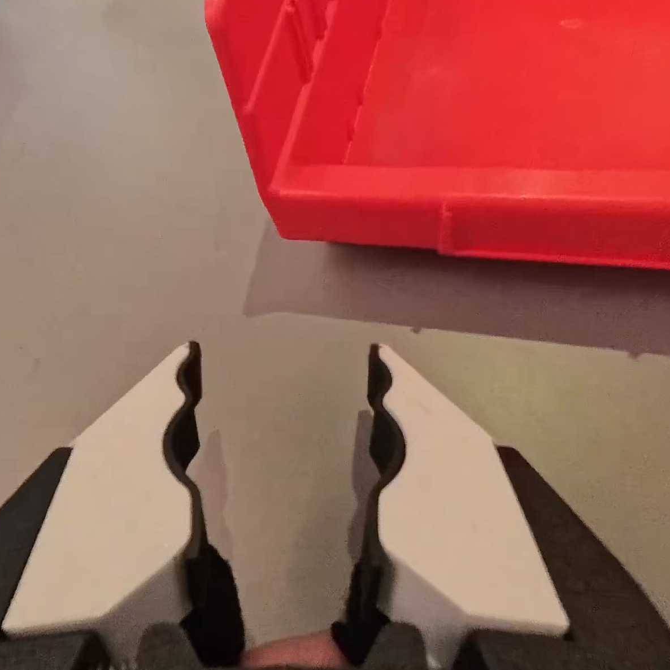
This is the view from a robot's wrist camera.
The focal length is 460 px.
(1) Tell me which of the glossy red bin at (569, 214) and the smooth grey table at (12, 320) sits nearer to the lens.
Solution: The glossy red bin
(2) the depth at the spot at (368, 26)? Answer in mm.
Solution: Around 252 millimetres
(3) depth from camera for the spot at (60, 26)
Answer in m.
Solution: Around 0.347 metres
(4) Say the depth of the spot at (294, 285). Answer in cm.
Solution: Around 21.3 centimetres
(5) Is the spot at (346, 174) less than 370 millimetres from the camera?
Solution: Yes
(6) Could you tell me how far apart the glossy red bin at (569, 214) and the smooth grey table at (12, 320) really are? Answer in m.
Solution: Around 0.258 metres
